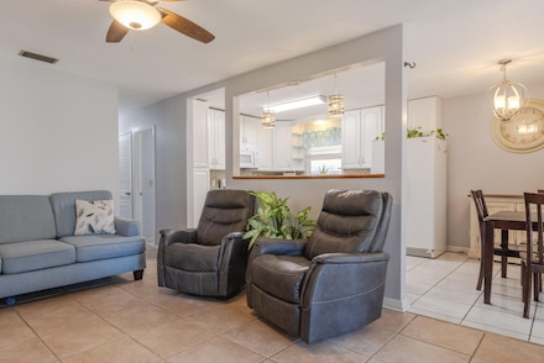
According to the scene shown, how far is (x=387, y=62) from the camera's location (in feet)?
10.0

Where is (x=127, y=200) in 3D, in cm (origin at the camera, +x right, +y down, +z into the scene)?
(-269, 36, 600)

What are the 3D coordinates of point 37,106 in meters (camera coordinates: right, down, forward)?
(-2.78, -0.88, 3.77)

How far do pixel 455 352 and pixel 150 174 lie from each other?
16.0 ft

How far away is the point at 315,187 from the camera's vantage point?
11.8 ft

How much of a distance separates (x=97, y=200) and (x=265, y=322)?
261 centimetres

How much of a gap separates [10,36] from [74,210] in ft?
6.07

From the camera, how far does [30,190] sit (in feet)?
12.0

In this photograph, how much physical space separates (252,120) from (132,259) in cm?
387

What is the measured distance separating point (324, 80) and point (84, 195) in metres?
3.38

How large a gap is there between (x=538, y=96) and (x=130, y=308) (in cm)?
575

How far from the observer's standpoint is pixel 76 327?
2352 millimetres

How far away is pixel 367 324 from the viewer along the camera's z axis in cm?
248

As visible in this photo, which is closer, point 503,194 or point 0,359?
point 0,359

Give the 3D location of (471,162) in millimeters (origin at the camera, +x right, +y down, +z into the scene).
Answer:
(3028, -285, 5394)

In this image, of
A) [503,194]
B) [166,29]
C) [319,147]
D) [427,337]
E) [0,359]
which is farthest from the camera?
[319,147]

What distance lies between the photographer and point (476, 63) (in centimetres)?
399

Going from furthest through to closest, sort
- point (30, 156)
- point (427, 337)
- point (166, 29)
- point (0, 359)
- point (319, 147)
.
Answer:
point (319, 147) → point (30, 156) → point (166, 29) → point (427, 337) → point (0, 359)

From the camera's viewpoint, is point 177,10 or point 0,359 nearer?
point 0,359

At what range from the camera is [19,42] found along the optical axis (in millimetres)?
3125

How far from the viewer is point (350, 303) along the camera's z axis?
229cm

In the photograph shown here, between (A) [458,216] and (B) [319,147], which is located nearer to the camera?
(A) [458,216]

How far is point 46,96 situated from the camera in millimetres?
3837
